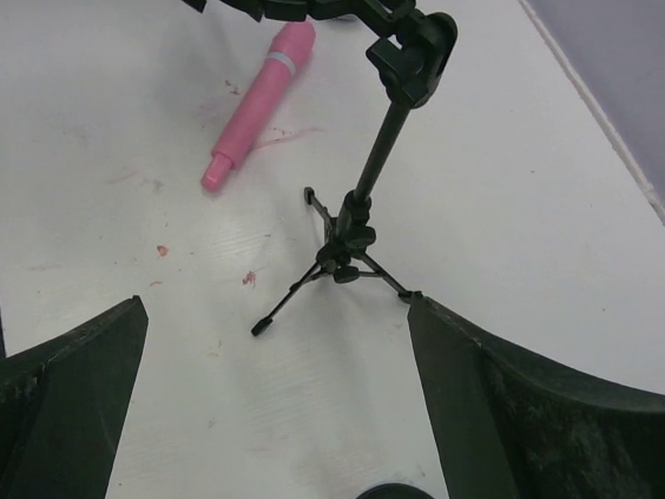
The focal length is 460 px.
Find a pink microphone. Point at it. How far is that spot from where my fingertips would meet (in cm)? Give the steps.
Where the fingertips would meet: pixel (276, 309), depth ≈ 14.9 cm
Pink microphone: pixel (290, 47), depth ≈ 52.4 cm
Ahead = object depth - fingertip depth = 52.4 - 14.9 = 37.5 cm
Right of the fingertips ≈ 0.0 cm
Down from the fingertips ≈ -24.7 cm
Distance = √(ahead² + right² + down²) = √(37.5² + 0.0² + (-24.7)²) = 44.9 cm
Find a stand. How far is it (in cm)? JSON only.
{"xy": [408, 69], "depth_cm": 17.6}
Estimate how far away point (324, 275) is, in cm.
45.0
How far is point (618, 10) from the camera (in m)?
0.531
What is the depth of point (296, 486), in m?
0.399
